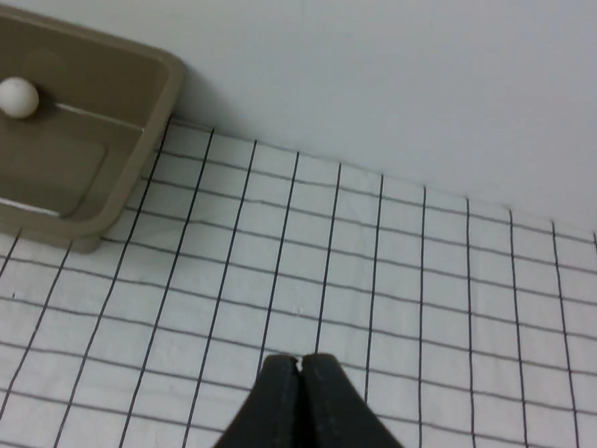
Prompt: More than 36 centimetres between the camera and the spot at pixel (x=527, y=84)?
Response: Yes

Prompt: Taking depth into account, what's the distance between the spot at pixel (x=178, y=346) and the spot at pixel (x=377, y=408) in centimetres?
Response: 18.0

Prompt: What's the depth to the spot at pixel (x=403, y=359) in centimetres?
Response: 55.2

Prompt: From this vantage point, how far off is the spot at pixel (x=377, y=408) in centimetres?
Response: 52.1

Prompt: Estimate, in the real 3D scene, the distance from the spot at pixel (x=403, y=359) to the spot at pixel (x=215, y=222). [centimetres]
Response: 22.2

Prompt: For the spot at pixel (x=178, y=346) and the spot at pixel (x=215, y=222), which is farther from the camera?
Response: spot at pixel (x=215, y=222)

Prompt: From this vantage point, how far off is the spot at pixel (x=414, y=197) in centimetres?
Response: 66.1

